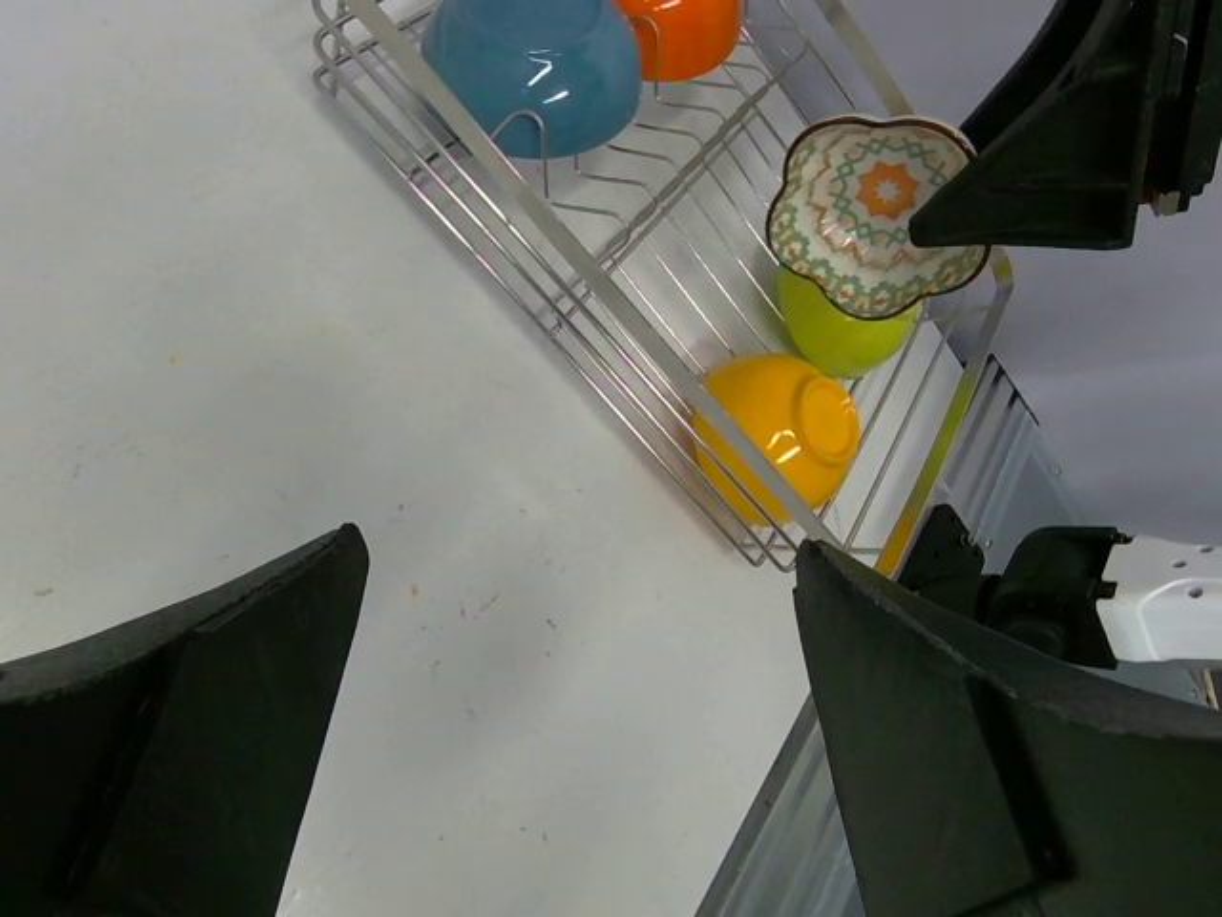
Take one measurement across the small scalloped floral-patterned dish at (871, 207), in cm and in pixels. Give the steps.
Physical size ≈ 8.9 cm
Opposite edges: (857, 118), (888, 316)
Size in pixels = √((888 − 857)² + (316 − 118)²) = 200 px
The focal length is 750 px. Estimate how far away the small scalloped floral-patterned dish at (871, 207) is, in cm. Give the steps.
Depth = focal length × physical size / size in pixels = 750 × 8.9 / 200 = 33.4 cm
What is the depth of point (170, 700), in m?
0.08
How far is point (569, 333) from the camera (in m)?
0.45
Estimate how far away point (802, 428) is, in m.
0.42
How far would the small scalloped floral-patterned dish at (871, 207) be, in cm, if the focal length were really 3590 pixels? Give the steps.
Depth = focal length × physical size / size in pixels = 3590 × 8.9 / 200 = 159.8 cm
